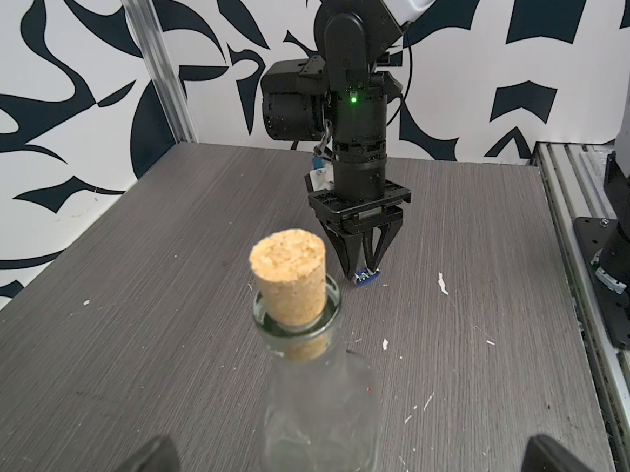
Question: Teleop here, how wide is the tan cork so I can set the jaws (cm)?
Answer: 2.0

